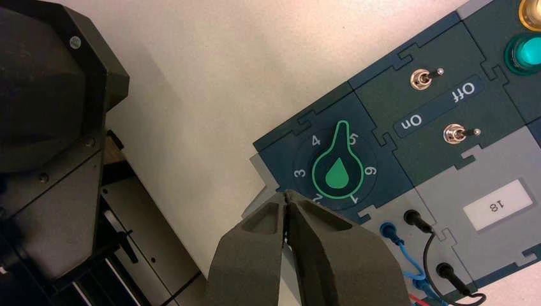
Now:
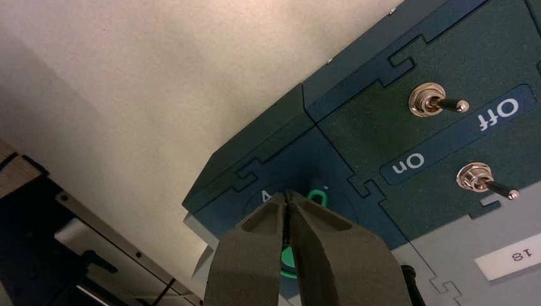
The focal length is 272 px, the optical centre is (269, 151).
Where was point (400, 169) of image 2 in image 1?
[406, 126]
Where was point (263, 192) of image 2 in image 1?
[313, 136]
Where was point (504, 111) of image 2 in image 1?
[466, 90]
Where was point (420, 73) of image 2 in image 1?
[416, 63]
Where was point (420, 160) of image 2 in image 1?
[419, 120]
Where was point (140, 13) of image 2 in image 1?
[234, 38]
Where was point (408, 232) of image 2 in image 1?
[413, 178]
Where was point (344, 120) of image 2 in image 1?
[371, 89]
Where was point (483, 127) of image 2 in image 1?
[456, 100]
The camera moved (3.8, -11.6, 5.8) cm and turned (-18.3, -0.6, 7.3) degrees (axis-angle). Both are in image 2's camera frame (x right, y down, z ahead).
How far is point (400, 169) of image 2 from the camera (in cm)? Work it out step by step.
Match in image 1: (406, 126)
Lens distortion: small
With the camera's turn undone = (406, 126) rotated by (18.3, 0.6, -7.3) degrees = (413, 12)
Shift in y = 12 - 169 = -157 px
Pixels from centre = 12 - 151 = -139 px
Depth = (focal length * move down - pixels from centre * move ahead) / shift = (272 * (-11.6) - (-139) * 5.8) / (-157) = (-3155.2 - (-806.2)) / (-157) = -2349 / (-157) = 15.0 cm
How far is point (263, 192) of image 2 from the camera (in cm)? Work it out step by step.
Match in image 1: (313, 136)
Lens distortion: small
With the camera's turn undone = (313, 136) rotated by (18.3, 0.6, -7.3) degrees = (311, 38)
Shift in y = 38 - 192 = -154 px
Pixels from centre = 38 - 151 = -113 px
Depth = (focal length * move down - pixels from centre * move ahead) / shift = (272 * (-11.6) - (-113) * 5.8) / (-154) = (-3155.2 - (-655.4)) / (-154) = -2499.8 / (-154) = 16.2 cm
